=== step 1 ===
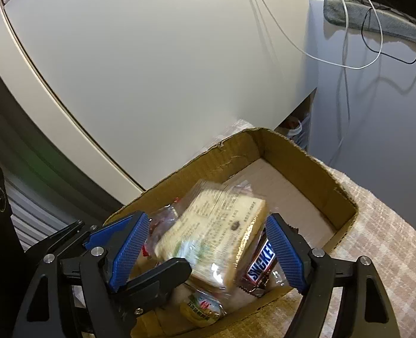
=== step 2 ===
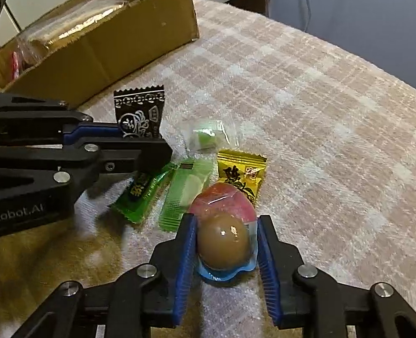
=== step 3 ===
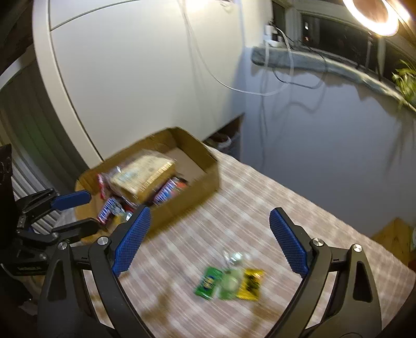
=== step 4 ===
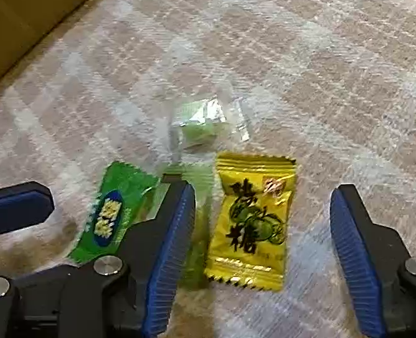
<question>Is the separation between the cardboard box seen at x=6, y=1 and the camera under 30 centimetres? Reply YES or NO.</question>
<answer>YES</answer>
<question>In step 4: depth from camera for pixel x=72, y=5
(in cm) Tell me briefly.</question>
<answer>Pixel x=72, y=5 sits about 19.6 centimetres away.</answer>
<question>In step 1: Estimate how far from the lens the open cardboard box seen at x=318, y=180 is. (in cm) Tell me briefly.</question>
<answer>I'd estimate 17.1 centimetres.</answer>
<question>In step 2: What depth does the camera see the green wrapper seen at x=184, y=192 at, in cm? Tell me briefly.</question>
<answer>It's roughly 14.8 centimetres from the lens.</answer>
